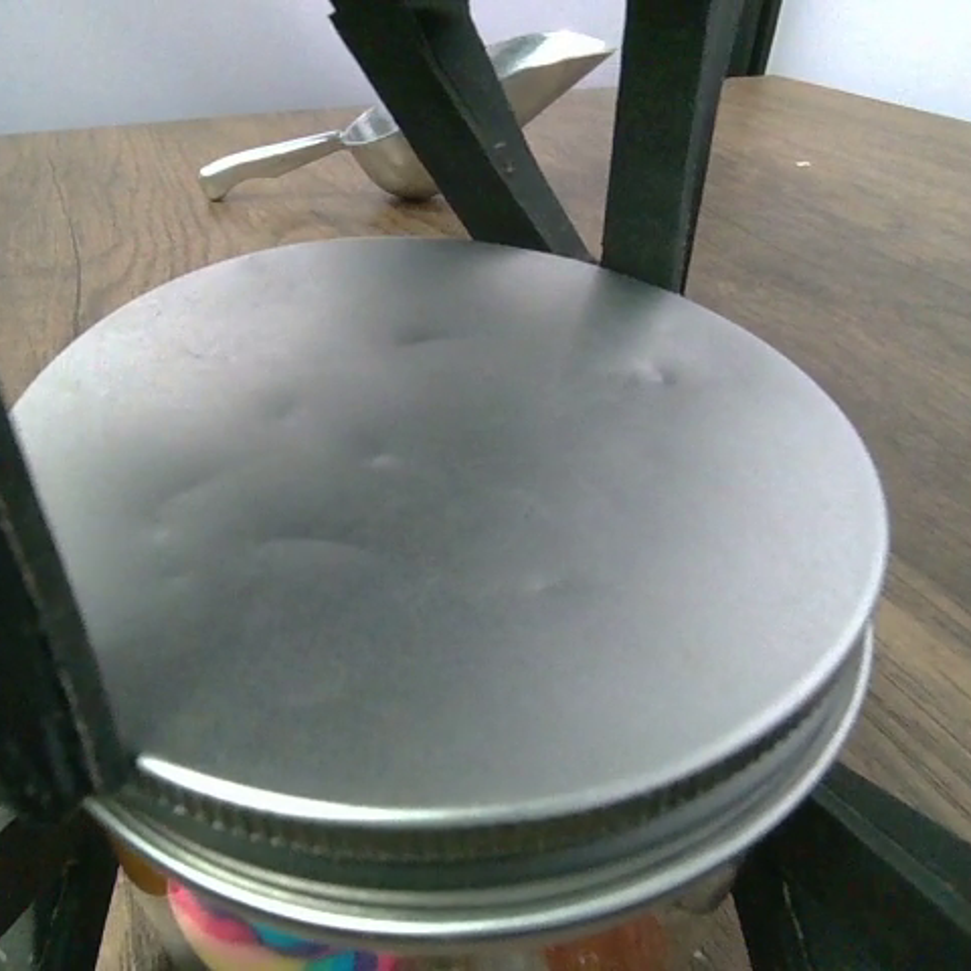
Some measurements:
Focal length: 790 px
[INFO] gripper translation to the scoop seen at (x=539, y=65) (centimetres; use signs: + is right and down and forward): +4.6, -9.0, +27.5
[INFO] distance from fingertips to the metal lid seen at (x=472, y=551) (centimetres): 4.1
